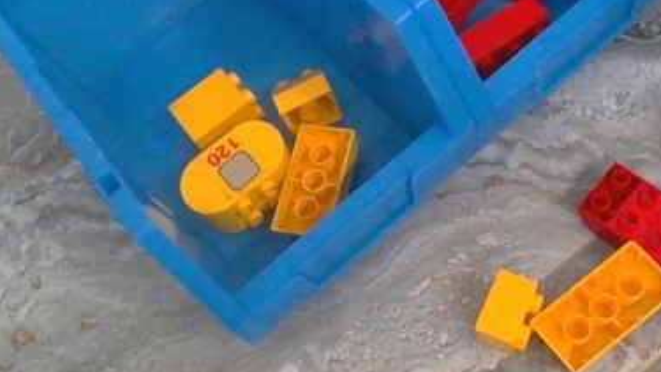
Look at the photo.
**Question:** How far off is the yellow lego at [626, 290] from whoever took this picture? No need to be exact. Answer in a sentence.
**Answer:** In this image, the depth of the yellow lego at [626, 290] is roughly 13 in.

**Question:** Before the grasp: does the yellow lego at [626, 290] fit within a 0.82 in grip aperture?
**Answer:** no

